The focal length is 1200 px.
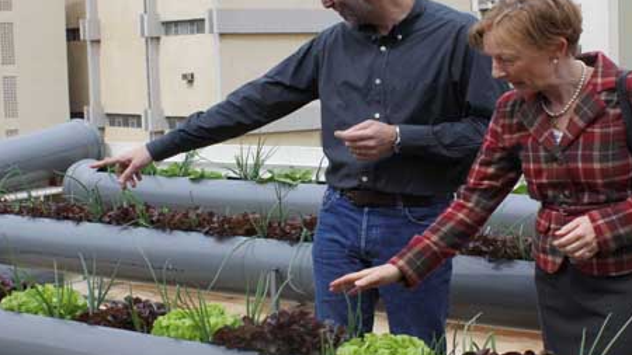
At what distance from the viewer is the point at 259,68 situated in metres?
32.5

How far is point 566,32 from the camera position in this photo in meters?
2.26

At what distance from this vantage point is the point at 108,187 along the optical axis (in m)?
6.86

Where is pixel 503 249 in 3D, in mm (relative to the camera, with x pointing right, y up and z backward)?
(677, -259, -4326)

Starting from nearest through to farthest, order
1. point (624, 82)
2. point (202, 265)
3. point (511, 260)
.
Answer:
1. point (624, 82)
2. point (511, 260)
3. point (202, 265)

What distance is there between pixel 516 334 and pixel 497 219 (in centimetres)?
61

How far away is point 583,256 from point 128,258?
11.2ft

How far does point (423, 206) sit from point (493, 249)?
133 centimetres

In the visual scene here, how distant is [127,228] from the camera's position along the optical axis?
5503 mm

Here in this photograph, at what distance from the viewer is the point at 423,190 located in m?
3.05

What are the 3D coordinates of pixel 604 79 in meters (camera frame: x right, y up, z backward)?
(0.56, 0.19, -2.31)

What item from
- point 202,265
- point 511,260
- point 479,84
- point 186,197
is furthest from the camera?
point 186,197

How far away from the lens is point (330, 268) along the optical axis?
3.08 meters

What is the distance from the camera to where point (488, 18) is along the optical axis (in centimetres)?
230

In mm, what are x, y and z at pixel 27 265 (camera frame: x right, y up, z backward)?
(-1394, -427, -5866)

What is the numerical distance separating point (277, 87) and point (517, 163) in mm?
980

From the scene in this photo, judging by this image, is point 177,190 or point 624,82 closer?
point 624,82

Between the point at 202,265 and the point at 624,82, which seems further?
the point at 202,265

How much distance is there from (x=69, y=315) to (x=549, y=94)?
162cm

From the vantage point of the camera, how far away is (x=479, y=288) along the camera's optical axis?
425cm

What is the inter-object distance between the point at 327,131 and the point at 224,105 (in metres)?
0.34

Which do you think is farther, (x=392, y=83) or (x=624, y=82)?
(x=392, y=83)

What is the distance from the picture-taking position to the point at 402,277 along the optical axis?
262 centimetres
